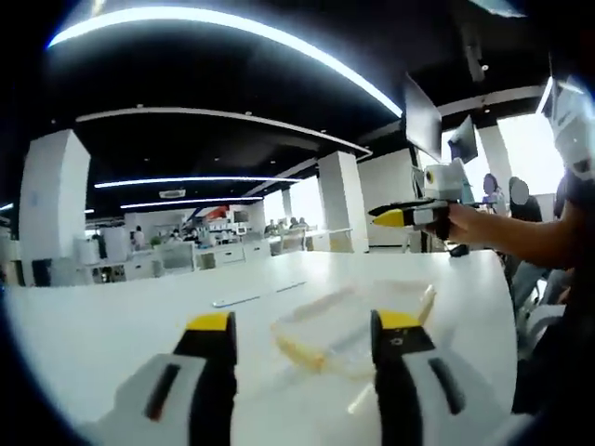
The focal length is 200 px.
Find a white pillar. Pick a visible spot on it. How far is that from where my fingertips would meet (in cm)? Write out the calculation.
Where the fingertips would meet: at (297, 298), depth ≈ 12.4 cm
White pillar: at (339, 176), depth ≈ 464.2 cm
Ahead = object depth - fingertip depth = 464.2 - 12.4 = 451.8 cm
Right of the fingertips ≈ 95.1 cm
Down from the fingertips ≈ -119.2 cm
Total distance = sqrt(ahead^2 + right^2 + down^2) = sqrt(451.8^2 + 95.1^2 + (-119.2)^2) = 476.8 cm
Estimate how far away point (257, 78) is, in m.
2.000
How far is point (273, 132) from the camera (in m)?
3.454
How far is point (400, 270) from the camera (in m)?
0.547
